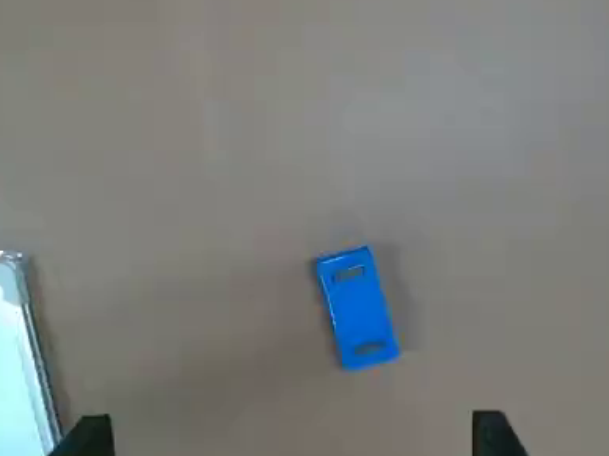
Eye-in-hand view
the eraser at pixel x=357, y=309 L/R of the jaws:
Right.
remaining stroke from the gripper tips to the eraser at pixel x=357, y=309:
0.394 m.
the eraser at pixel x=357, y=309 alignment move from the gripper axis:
0.030 m right / 0.089 m down.
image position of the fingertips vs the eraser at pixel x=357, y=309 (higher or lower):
Lower.
